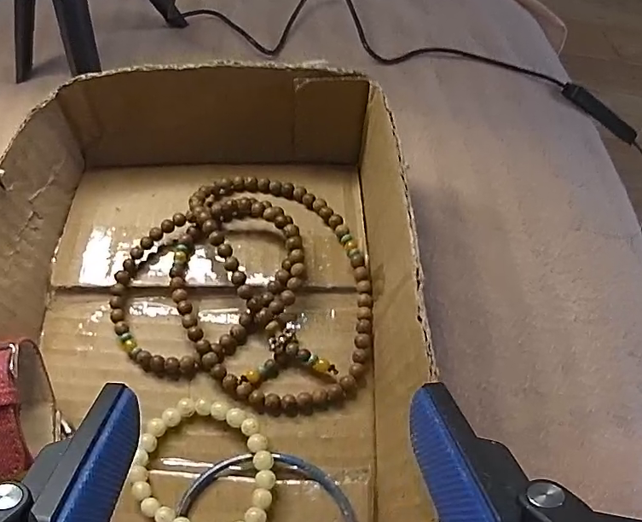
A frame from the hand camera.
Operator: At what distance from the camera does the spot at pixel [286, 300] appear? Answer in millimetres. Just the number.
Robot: 221
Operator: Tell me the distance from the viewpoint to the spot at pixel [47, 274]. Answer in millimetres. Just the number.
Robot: 229
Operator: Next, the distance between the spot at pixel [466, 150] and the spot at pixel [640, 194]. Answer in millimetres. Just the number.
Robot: 599
